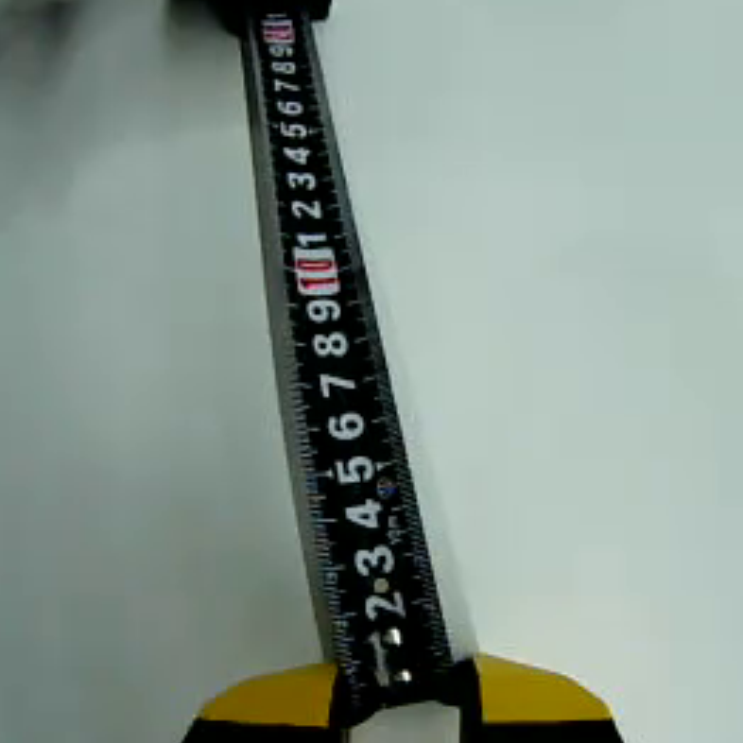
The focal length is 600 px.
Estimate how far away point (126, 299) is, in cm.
15.7
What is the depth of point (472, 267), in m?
0.161
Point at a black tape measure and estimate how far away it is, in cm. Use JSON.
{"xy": [350, 466], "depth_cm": 12.2}
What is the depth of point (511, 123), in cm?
17.8
